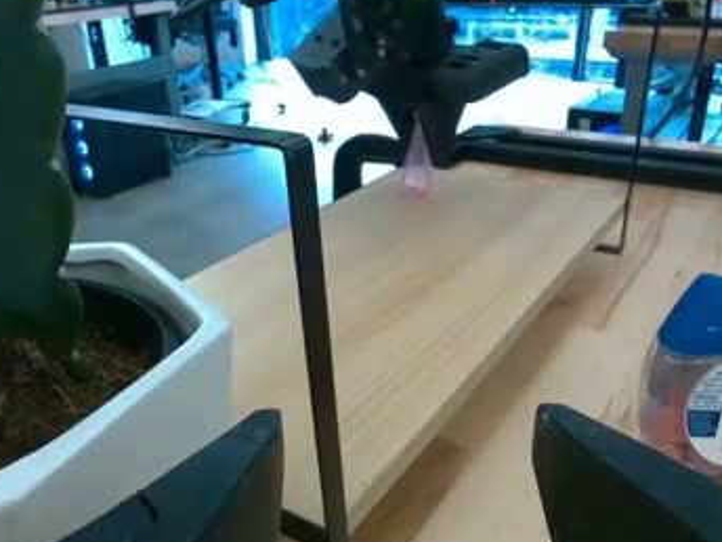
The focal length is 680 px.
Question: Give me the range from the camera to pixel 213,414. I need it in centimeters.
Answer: about 17.2 centimeters

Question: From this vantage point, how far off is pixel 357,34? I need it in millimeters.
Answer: about 445 millimeters

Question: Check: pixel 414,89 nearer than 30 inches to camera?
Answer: yes

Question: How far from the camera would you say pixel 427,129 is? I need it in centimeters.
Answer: about 50.9 centimeters

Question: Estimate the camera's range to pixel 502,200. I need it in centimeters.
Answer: about 53.4 centimeters

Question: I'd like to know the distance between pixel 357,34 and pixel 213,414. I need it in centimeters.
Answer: about 33.3 centimeters

